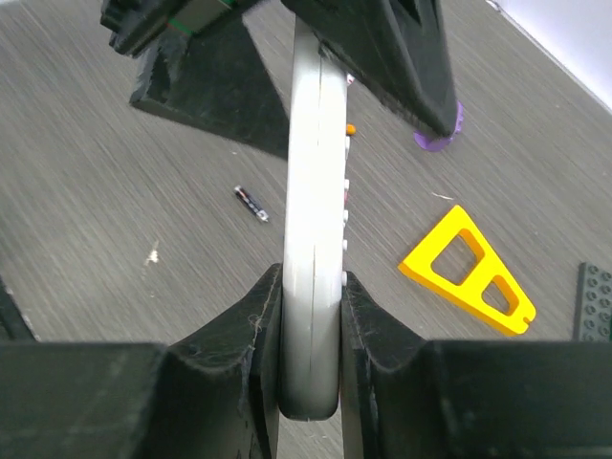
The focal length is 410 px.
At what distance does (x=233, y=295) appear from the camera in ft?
1.144

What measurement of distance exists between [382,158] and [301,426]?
275 millimetres

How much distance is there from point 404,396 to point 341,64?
104 mm

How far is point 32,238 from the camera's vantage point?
33.7 cm

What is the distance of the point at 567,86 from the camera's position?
568mm

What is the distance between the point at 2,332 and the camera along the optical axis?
0.973 ft

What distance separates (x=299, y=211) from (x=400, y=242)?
29.6cm

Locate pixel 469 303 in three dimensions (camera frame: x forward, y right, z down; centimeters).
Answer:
(37.1, 14.9, 6.8)

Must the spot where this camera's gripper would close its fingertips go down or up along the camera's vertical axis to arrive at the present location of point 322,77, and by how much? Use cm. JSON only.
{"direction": "up", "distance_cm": 6.4}

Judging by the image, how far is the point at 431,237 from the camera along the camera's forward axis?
0.393 meters

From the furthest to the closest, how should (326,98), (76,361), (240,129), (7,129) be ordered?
(7,129)
(240,129)
(326,98)
(76,361)

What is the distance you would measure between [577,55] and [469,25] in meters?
0.167

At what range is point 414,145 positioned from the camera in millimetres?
460

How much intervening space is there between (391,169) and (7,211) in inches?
13.84

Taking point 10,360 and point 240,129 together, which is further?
point 240,129

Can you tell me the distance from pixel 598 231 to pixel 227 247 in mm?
417

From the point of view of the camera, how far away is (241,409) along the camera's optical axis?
0.230ft

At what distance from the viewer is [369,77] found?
0.393 ft

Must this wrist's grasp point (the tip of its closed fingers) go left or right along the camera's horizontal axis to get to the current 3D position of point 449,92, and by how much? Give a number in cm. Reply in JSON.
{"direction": "right", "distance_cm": 4.6}

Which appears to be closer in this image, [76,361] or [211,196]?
[76,361]

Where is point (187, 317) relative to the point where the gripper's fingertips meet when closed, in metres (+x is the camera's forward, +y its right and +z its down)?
(0.184, -0.096, 0.053)

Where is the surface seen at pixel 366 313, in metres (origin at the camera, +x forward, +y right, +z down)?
(0.100, 0.015, 0.020)

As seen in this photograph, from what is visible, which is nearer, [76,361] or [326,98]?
[76,361]

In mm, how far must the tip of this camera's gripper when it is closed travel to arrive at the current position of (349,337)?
55

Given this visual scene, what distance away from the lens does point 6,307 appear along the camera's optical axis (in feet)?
1.019

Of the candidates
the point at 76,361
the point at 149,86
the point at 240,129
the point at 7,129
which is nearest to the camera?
the point at 76,361

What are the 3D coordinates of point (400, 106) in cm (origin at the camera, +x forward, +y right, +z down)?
(12.9, 3.0, -3.8)
